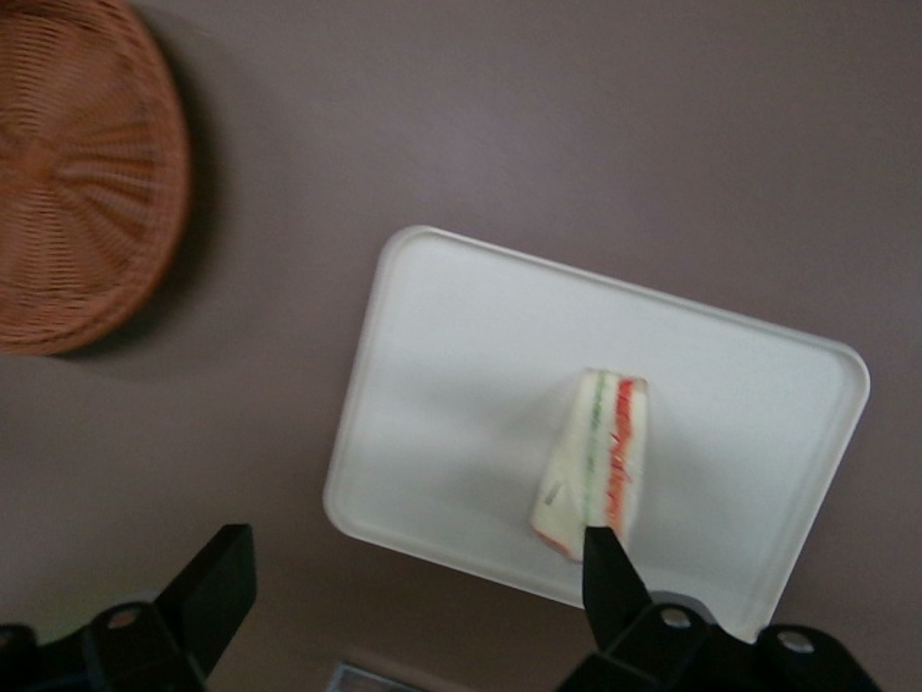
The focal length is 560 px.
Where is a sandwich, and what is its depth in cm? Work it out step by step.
Location: (594, 462)
Edges: (572, 558), (620, 376)
Apparent size = √((620 − 572)² + (558 − 376)²) = 188 px
Physical size ≈ 14.1 cm
Depth = focal length × physical size / apparent size = 560 × 14.1 / 188 = 42.0 cm
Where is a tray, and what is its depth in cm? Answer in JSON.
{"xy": [448, 346], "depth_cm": 43.9}
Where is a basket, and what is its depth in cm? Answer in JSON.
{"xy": [72, 173], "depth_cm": 43.6}
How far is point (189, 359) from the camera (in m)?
0.465
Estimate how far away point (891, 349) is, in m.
0.406
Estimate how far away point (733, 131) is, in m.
0.393
